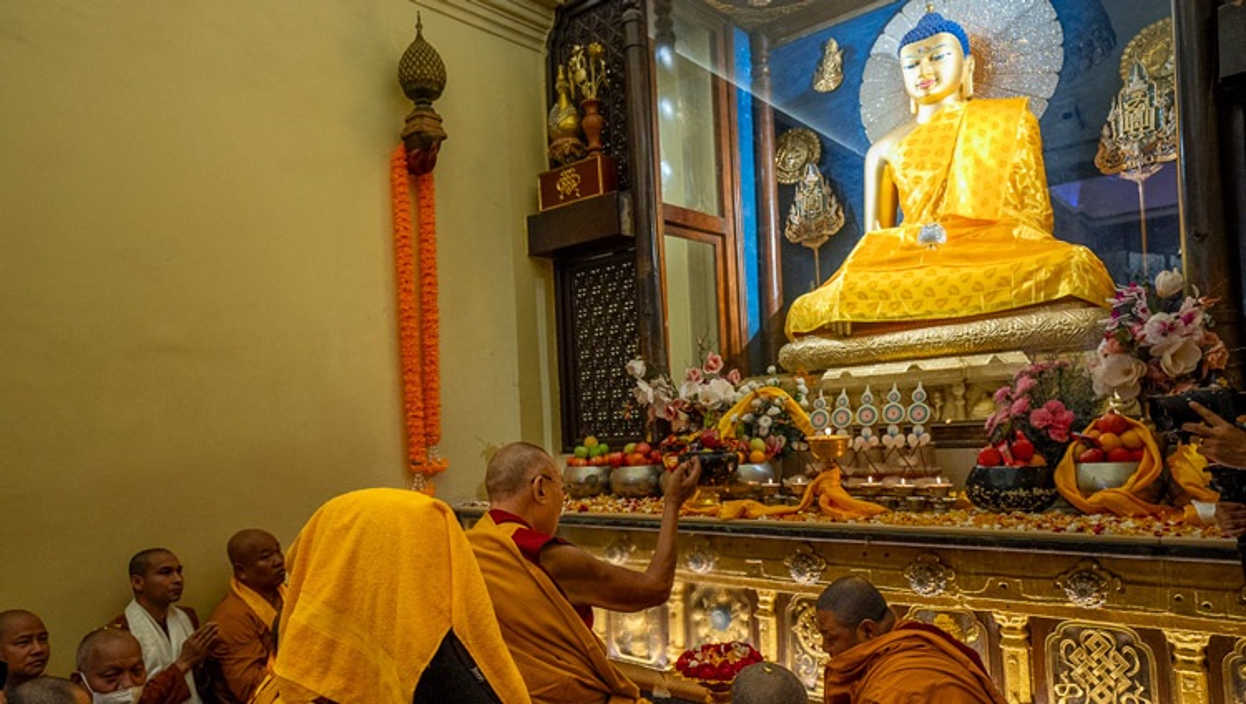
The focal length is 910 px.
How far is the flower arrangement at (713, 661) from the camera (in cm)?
369.1
